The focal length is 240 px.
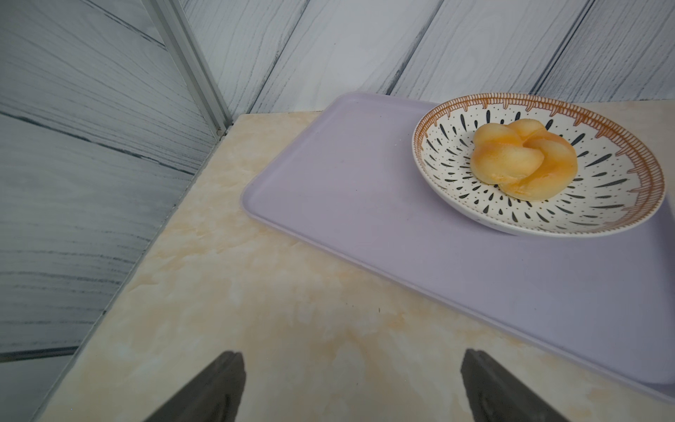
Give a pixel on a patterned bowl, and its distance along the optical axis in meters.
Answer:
(456, 204), 0.192 meters

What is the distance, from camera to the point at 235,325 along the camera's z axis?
172mm

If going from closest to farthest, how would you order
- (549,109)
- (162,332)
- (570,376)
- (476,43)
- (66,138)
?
(570,376), (162,332), (66,138), (549,109), (476,43)

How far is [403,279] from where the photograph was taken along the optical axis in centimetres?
18.5

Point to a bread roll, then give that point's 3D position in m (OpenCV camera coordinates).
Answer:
[521, 161], at (0.155, -0.049, 0.206)

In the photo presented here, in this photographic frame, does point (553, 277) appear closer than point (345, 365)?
No

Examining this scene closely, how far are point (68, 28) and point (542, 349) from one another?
47.4cm

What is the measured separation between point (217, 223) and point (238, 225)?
23 mm

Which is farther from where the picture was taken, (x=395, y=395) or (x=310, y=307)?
(x=310, y=307)

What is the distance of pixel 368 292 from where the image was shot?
181 mm

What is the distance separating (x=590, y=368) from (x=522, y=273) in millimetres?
62

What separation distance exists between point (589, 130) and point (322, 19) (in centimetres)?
33.5

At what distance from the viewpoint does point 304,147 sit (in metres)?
0.303

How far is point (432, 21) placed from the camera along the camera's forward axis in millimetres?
295

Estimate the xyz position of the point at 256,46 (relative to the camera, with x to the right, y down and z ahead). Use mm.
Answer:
(-124, -233, 336)

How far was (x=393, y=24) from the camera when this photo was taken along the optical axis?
1.006ft

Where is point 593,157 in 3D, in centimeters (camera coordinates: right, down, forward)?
(24.6, -6.0, 23.2)

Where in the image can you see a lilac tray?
(347, 190)

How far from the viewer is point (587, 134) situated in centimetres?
24.4

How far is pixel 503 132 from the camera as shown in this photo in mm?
233
